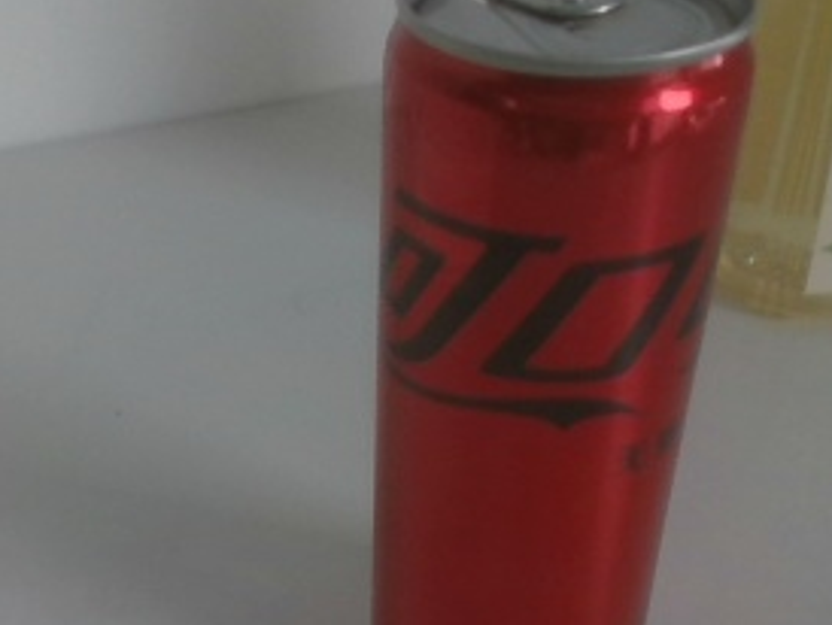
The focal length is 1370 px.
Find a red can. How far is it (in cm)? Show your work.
Position in the image: (548, 335)
Edges: (381, 328), (700, 348)
Size in pixels = sqrt((700 - 381)^2 + (348 - 328)^2) = 320 px
Real size: about 5.1 cm
Depth = focal length * real size / size in pixels = 1370 * 5.1 / 320 = 21.8 cm
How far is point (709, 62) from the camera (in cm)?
18.8
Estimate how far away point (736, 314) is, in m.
0.42
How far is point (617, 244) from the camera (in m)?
0.20
